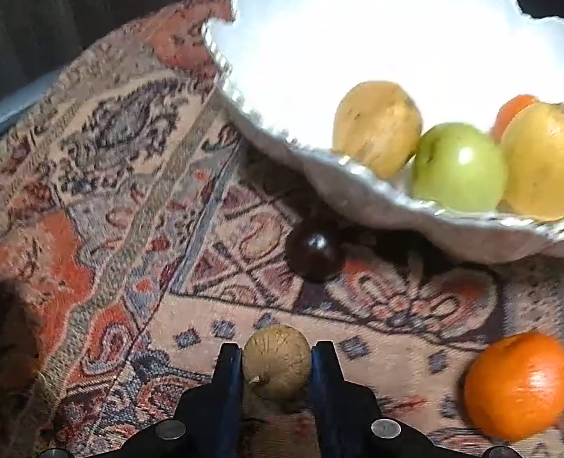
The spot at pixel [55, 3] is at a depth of 333 millimetres.
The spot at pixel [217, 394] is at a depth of 88 millimetres.
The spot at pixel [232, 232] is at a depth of 191 millimetres.
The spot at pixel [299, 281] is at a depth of 176 millimetres.
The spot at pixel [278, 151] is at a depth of 166 millimetres.
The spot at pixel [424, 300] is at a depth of 169 millimetres.
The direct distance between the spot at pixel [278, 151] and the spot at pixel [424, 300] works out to 93 millimetres.
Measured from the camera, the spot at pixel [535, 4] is 353 millimetres away.
